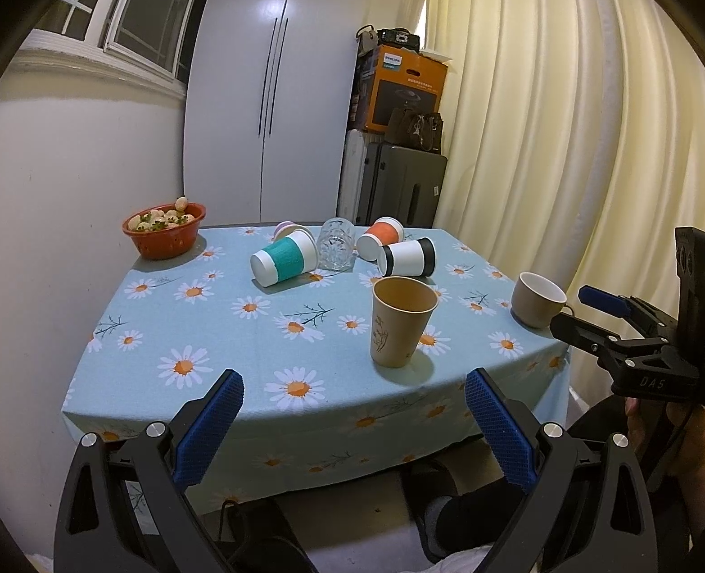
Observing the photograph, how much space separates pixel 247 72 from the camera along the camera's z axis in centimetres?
116.8

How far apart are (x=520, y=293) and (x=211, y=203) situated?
1.69m

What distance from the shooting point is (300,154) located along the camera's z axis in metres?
1.55

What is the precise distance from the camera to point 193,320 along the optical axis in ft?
1.07

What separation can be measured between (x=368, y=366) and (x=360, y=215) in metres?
1.38

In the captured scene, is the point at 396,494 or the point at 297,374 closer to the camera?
the point at 297,374

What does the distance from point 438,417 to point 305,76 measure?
1757mm

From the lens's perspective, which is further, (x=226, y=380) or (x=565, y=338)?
(x=565, y=338)

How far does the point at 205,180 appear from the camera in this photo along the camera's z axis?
1.44m

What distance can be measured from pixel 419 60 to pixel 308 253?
1479mm

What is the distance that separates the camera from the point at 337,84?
1.37m

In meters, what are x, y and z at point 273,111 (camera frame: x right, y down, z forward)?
(-0.462, -1.029, 1.355)

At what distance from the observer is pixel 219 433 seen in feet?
0.27

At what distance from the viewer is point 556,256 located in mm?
816

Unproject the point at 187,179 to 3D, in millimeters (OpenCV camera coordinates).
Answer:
(-998, -655, 1388)

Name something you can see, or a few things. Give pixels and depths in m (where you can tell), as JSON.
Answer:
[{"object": "pink cup", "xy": [286, 228], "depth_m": 0.456}, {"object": "tan paper cup", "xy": [399, 329], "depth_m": 0.274}, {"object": "beige mug", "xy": [537, 299], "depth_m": 0.379}, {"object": "clear glass", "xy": [337, 250]}, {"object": "daisy tablecloth", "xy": [219, 345], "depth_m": 0.299}, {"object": "orange cup", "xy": [380, 237], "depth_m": 0.527}]

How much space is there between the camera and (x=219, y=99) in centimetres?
120.3

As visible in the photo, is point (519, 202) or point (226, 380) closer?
point (226, 380)
